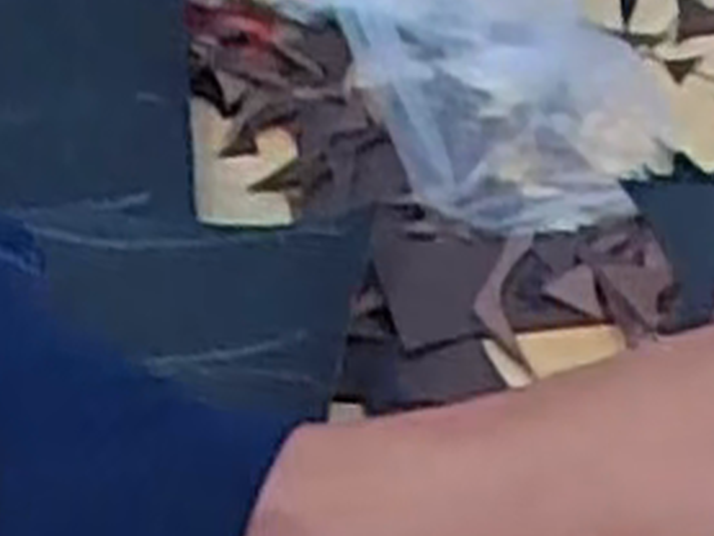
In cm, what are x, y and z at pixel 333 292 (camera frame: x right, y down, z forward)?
(-1.0, 1.0, 70.1)

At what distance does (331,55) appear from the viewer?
0.851 meters

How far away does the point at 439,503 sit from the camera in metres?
0.527

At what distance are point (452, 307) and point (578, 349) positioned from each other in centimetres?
5.6

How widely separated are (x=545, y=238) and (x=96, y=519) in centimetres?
23.8

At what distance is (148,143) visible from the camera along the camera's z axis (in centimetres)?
79.1

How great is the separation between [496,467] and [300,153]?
29.9cm

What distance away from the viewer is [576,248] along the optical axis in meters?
0.727

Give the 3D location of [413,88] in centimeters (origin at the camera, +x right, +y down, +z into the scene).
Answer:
(2.9, -8.9, 83.3)

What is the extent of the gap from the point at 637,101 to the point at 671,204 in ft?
0.269

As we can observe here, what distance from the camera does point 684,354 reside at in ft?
1.765

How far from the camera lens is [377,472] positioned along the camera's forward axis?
0.536 meters

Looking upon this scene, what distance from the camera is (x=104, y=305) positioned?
2.208ft

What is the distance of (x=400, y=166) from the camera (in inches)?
30.89

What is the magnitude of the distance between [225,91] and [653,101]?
21.3 centimetres

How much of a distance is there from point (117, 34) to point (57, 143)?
152 millimetres

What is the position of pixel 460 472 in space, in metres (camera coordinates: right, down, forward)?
(0.033, 0.066, 0.532)

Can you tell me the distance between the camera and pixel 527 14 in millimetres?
842
